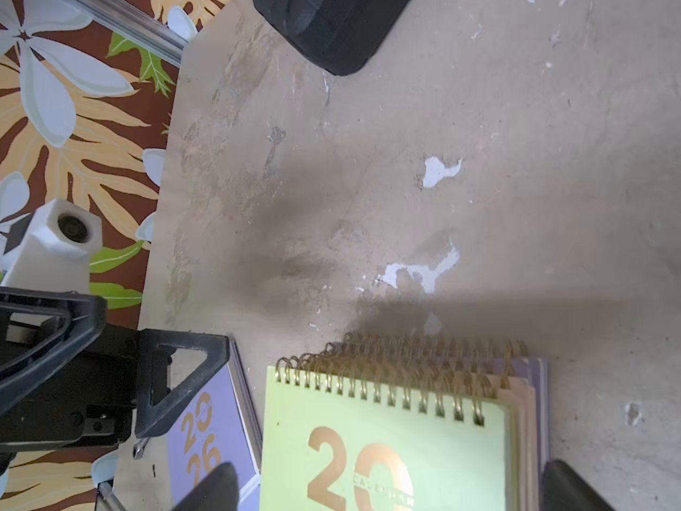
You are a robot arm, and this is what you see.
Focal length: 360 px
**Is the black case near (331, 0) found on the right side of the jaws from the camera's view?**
no

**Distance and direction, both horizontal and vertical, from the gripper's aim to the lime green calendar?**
2 mm right / 59 mm down

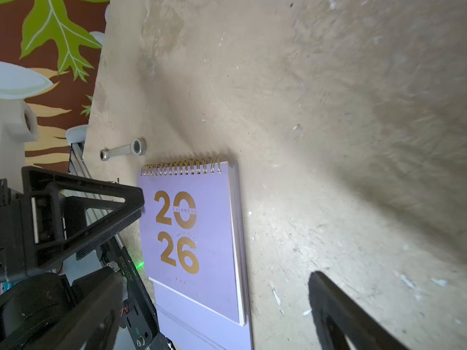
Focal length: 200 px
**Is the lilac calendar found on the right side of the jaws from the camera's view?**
no

